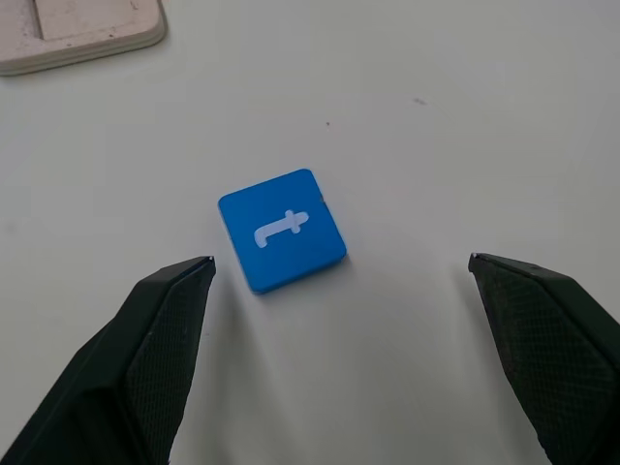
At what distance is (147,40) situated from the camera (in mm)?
151

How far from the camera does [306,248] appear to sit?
117 mm

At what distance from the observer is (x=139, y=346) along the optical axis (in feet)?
0.201

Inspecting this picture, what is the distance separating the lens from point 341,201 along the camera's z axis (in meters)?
0.130

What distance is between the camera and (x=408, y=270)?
4.89 inches

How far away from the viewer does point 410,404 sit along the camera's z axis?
110 millimetres

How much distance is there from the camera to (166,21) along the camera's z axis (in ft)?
0.519

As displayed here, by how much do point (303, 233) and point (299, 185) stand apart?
1.6 cm

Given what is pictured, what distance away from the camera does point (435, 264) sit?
4.94 inches

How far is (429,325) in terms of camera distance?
11.9 centimetres

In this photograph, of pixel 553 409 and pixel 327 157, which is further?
pixel 327 157

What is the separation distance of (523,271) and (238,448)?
3.37 inches

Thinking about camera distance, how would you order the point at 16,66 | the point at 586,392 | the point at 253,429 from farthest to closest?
1. the point at 16,66
2. the point at 253,429
3. the point at 586,392

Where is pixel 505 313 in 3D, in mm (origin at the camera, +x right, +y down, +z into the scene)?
(45, 18, 86)

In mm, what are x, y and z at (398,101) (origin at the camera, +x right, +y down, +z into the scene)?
(37, -52, 150)

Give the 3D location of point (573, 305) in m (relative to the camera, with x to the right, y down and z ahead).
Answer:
(0.048, 0.013, 0.067)

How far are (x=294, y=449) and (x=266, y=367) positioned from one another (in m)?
0.023

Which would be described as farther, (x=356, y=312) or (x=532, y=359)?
(x=356, y=312)

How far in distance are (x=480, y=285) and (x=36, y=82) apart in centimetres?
17.2

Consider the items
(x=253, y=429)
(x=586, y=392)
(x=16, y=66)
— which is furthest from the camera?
(x=16, y=66)

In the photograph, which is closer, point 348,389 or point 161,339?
point 161,339

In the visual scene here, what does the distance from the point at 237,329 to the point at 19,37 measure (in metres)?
0.144
